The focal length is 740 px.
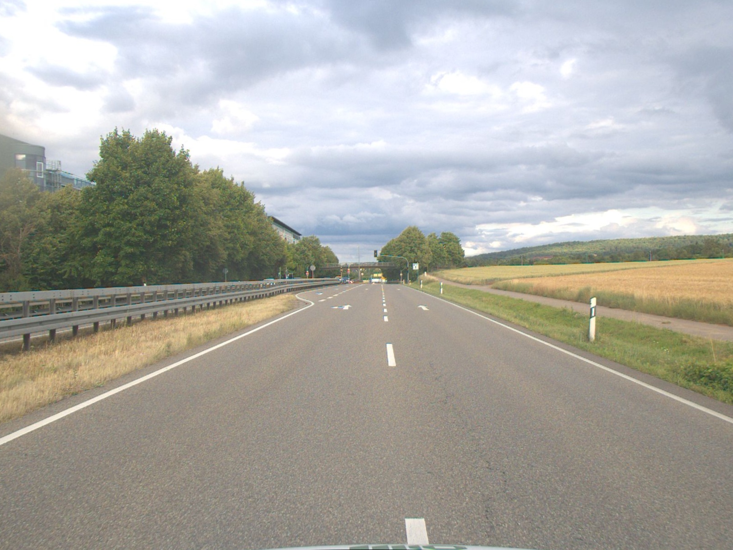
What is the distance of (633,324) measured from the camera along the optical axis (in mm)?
28255

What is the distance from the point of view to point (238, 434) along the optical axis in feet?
23.1

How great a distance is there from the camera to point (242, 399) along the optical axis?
8.95 meters

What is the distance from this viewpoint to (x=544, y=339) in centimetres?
1740

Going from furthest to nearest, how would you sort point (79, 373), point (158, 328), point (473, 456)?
point (158, 328) > point (79, 373) > point (473, 456)

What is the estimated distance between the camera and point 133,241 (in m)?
56.6

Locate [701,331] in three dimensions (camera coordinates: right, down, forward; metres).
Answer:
(11.84, 1.90, 26.10)

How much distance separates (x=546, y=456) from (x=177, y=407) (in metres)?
4.18

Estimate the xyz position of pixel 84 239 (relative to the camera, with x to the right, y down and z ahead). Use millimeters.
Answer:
(-23826, -2843, 62651)

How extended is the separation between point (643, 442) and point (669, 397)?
111 inches

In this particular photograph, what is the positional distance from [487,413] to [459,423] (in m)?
0.64

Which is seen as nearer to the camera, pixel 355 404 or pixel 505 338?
pixel 355 404

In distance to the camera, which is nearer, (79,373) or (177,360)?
(79,373)

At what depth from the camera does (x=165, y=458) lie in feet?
20.0

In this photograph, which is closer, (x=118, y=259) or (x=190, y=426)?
(x=190, y=426)

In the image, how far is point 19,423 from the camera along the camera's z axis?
24.4 ft

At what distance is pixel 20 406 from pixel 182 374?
126 inches

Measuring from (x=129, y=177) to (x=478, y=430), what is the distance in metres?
54.9

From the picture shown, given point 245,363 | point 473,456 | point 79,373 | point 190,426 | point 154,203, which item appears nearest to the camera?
point 473,456

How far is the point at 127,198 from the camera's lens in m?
58.7

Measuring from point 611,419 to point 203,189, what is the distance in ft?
230

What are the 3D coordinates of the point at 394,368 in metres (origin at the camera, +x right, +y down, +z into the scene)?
(0.46, 1.45, 12.04)

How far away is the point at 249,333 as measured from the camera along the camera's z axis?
742 inches
